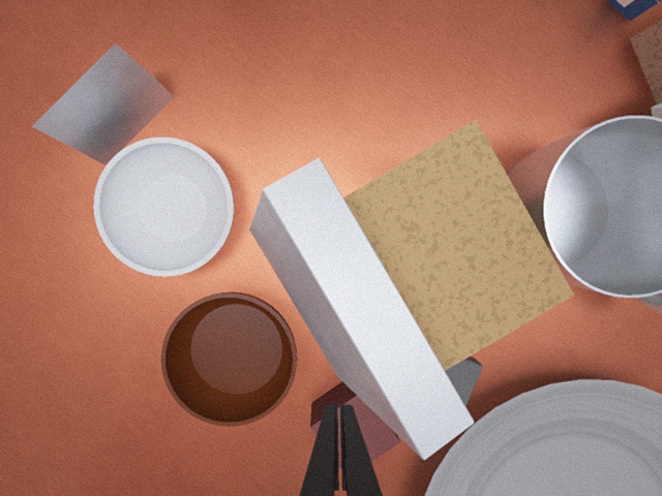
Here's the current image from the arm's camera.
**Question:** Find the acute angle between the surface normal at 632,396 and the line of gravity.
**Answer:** around 25°

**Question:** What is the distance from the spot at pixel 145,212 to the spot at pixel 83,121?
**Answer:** around 6 cm

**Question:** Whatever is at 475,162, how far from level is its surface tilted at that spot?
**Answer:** around 0°

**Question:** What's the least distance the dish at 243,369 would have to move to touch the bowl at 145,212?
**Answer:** around 2 cm

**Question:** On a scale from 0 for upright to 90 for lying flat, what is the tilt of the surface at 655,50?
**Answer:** around 0°

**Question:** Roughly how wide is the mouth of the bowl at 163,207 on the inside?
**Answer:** around 7 cm

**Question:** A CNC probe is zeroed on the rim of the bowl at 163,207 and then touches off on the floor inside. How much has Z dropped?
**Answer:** around 2 cm

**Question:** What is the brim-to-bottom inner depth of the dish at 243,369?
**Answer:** around 2 cm

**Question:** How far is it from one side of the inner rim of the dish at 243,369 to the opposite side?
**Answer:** around 7 cm

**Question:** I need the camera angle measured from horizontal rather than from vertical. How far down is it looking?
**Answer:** around 87°

